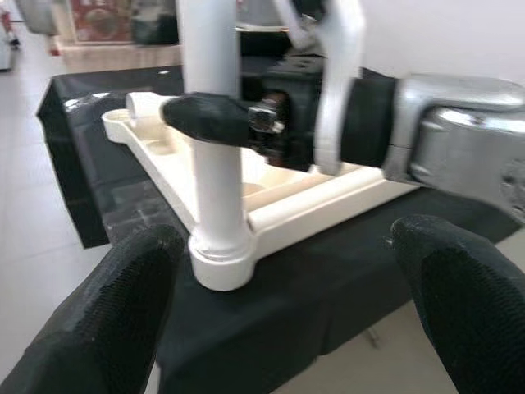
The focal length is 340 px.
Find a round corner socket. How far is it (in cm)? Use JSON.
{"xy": [228, 274], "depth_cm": 25.8}
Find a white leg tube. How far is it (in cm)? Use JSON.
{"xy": [221, 241], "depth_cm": 24.7}
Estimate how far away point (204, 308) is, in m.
0.263
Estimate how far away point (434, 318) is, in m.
0.079
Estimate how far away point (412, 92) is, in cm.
15.1
